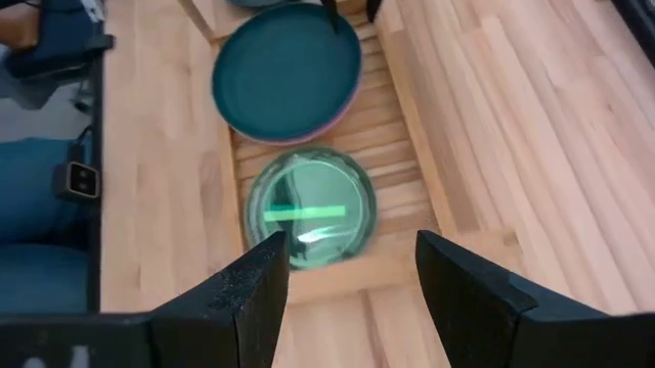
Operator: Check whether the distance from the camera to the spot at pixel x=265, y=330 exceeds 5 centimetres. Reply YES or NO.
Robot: YES
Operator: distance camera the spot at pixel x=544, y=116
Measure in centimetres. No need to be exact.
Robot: 39 centimetres
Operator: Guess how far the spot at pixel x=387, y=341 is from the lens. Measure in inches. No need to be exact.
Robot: 14 inches
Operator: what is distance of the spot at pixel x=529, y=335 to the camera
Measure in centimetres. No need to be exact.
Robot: 6 centimetres
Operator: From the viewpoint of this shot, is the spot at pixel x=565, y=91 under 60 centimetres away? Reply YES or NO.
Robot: YES
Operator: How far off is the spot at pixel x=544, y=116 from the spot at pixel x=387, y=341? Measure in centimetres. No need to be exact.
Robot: 32 centimetres
